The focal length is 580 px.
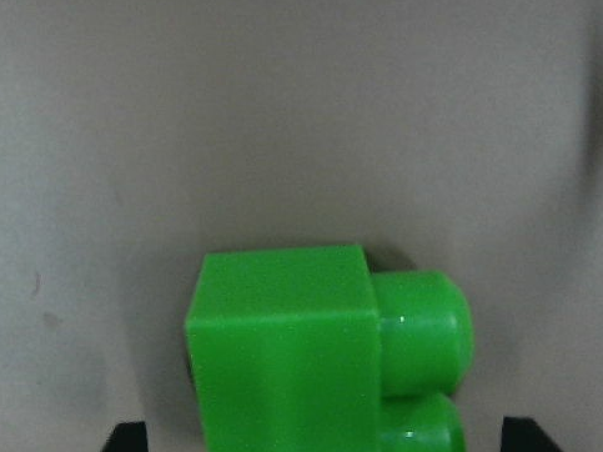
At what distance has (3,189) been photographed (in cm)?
13.3

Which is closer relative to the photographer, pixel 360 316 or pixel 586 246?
pixel 360 316

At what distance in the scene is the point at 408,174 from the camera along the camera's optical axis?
5.25 inches

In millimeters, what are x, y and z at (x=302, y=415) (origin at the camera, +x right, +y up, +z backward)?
(0, -39, -120)

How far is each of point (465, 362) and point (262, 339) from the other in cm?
4.4

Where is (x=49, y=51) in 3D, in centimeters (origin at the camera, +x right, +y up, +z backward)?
(-5.4, 3.7, -12.1)

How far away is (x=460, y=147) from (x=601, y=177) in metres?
0.033

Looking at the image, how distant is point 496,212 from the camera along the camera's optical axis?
0.137 m

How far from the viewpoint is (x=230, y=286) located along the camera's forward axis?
4.89 inches

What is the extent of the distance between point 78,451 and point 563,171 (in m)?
0.149

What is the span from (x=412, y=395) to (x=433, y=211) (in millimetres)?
43

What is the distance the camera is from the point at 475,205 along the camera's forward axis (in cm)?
13.7

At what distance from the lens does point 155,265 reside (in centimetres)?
14.2

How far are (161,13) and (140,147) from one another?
0.030 m

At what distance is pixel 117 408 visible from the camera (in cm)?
15.9

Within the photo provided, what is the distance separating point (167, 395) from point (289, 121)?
82 millimetres

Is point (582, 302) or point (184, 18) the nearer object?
point (184, 18)

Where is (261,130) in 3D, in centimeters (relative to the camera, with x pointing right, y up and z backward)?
(-0.9, 2.1, -12.9)

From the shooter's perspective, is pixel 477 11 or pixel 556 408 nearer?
pixel 477 11

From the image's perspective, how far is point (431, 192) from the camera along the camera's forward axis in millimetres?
135

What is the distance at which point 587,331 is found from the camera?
0.151 m

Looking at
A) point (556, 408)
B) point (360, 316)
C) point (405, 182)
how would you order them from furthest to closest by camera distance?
point (556, 408)
point (405, 182)
point (360, 316)

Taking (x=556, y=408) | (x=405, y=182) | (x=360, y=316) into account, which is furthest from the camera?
(x=556, y=408)
